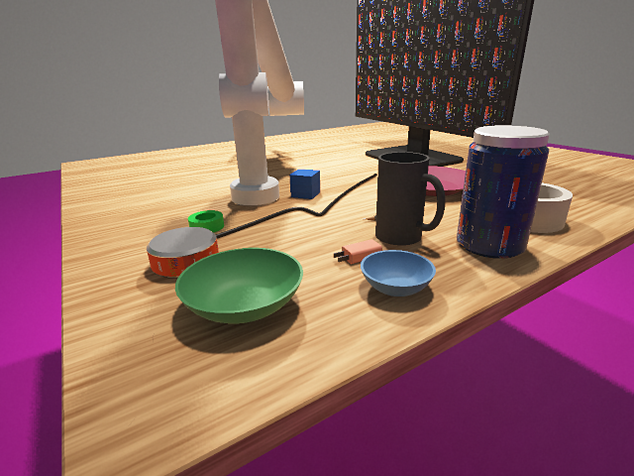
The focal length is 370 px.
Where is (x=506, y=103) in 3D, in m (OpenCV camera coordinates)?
(0.361, -0.255, 0.709)

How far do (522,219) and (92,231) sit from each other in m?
0.621

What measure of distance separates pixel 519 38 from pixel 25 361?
176.6cm

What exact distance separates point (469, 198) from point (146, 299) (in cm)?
40.2

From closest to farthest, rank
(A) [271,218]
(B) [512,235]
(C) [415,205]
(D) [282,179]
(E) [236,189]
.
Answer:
(B) [512,235]
(C) [415,205]
(A) [271,218]
(E) [236,189]
(D) [282,179]

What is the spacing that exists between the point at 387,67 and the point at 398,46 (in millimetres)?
64

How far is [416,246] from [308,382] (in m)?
0.278

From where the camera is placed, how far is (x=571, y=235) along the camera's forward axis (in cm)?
53.0

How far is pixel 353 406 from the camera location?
1.133 m

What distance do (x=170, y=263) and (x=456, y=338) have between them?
32.6 cm

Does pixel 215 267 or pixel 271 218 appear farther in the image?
pixel 271 218

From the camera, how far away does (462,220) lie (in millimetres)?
491

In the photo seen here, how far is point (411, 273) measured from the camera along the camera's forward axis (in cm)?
43.2

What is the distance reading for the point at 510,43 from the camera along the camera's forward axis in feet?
2.219

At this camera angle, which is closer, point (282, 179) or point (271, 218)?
point (271, 218)

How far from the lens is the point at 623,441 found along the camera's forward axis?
1003 mm

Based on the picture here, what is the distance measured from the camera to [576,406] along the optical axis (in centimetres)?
111.0

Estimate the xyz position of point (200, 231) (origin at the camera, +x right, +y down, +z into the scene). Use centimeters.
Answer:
(-15.4, -0.9, 49.2)

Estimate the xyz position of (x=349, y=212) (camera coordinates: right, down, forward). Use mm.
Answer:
(55, -43, 637)

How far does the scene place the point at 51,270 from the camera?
6.464 feet

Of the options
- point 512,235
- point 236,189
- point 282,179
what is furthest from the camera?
point 282,179

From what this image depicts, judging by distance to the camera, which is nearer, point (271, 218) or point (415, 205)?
point (415, 205)

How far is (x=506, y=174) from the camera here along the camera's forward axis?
42.5 centimetres
